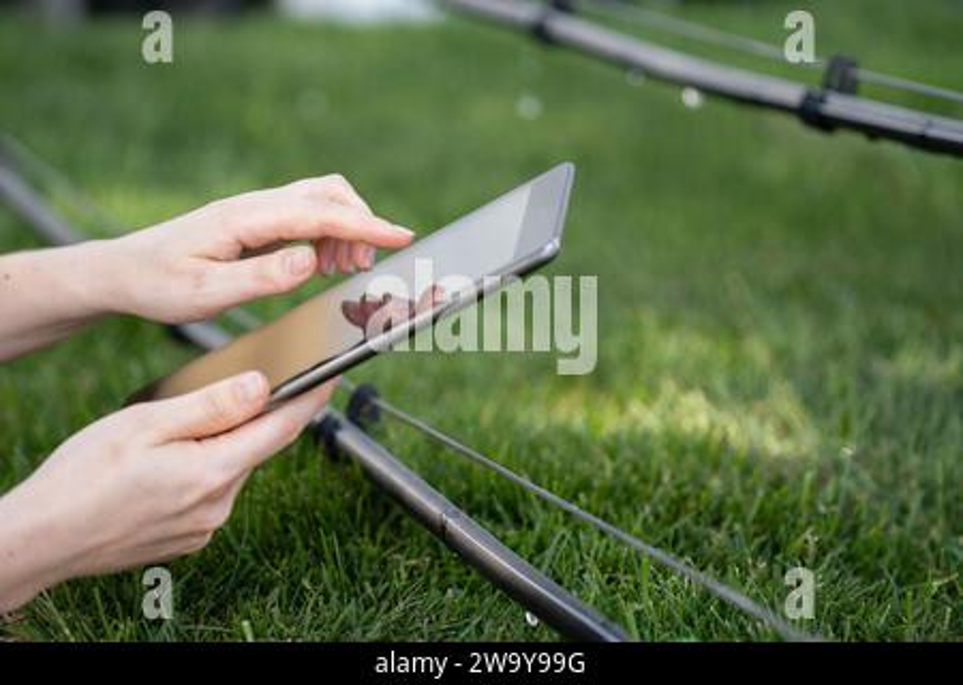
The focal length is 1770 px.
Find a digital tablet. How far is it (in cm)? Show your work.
Pixel: (390, 296)
Endpoints: (133, 399), (566, 206)
Size in pixels = sqrt((566 - 133)^2 + (399 - 206)^2) = 474 px
Actual size ≈ 23.5 cm
Depth = focal length * actual size / size in pixels = 1770 * 23.5 / 474 = 87.8 cm
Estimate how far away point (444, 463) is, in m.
1.091
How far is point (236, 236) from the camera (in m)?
0.881
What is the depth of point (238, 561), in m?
0.986
